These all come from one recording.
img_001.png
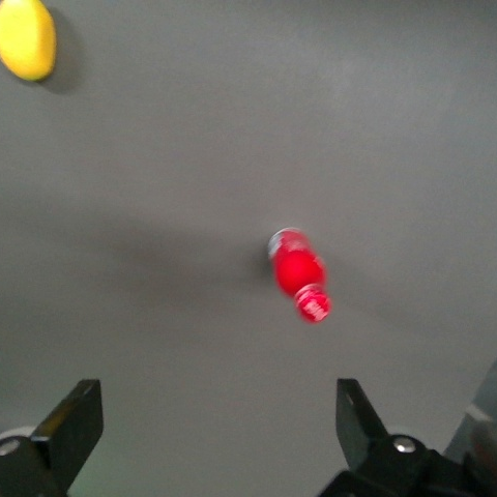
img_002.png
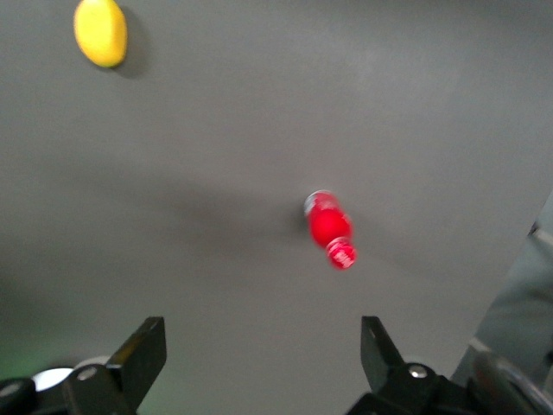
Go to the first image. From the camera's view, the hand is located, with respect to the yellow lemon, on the right.
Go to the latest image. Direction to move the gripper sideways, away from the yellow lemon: right.
